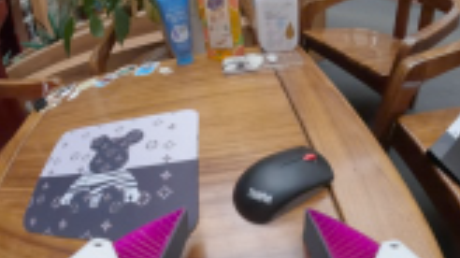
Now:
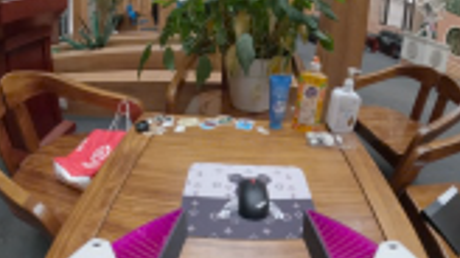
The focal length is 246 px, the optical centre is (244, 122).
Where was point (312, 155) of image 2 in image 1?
[225, 88]
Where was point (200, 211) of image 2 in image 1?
[46, 197]
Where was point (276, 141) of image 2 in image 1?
[178, 80]
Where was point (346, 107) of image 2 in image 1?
[277, 13]
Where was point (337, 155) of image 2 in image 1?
[268, 81]
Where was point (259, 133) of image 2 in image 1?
[160, 74]
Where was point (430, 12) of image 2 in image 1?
out of view
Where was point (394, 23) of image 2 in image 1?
out of view
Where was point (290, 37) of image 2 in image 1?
out of view
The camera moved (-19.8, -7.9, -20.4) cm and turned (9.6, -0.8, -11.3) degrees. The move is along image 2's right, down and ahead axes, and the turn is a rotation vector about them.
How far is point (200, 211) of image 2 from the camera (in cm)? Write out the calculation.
Same point in image 1: (46, 197)
Lens distortion: too large to triangulate
Depth ≈ 42.4 cm
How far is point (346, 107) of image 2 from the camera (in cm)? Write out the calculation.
Same point in image 1: (277, 13)
Lens distortion: too large to triangulate
Depth ≈ 69.0 cm
